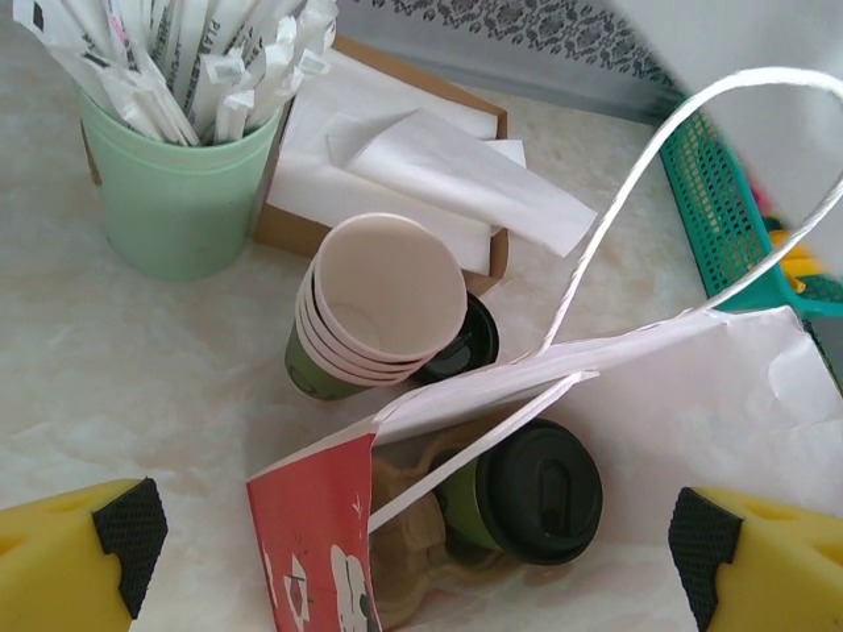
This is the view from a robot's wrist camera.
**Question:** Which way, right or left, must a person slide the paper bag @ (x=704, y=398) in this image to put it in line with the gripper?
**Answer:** Left

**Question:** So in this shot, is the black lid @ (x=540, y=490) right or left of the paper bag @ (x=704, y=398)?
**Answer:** Left

